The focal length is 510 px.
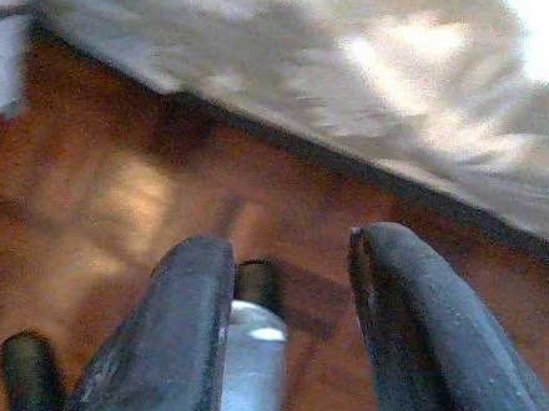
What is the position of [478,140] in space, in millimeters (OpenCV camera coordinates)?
(126, -40, 313)

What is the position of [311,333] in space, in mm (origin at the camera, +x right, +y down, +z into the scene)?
(48, 175, 676)

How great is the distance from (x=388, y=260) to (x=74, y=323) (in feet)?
2.184

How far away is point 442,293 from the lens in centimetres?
7.0

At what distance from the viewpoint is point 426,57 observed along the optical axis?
0.287 m

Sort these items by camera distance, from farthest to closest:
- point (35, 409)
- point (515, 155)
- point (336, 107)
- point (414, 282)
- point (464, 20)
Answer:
point (35, 409) > point (336, 107) > point (515, 155) > point (464, 20) > point (414, 282)

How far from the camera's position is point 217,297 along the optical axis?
0.073 metres

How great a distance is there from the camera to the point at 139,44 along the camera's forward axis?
0.408 m

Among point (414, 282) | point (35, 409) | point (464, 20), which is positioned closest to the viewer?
point (414, 282)

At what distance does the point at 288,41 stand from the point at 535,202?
0.661 ft

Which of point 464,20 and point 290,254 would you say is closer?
point 464,20

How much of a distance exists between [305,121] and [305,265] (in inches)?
12.42

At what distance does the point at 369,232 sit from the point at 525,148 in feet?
0.825

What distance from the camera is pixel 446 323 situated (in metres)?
0.065

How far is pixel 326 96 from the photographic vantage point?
0.350 m

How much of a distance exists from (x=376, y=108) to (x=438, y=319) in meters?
0.278

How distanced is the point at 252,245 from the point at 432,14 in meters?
0.455

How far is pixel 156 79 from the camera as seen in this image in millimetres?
468

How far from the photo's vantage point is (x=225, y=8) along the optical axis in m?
0.304

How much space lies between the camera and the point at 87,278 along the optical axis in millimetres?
669

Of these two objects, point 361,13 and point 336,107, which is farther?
point 336,107

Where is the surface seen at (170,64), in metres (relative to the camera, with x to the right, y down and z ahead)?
(-0.091, -0.122, 0.433)

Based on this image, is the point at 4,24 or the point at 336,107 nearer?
the point at 4,24
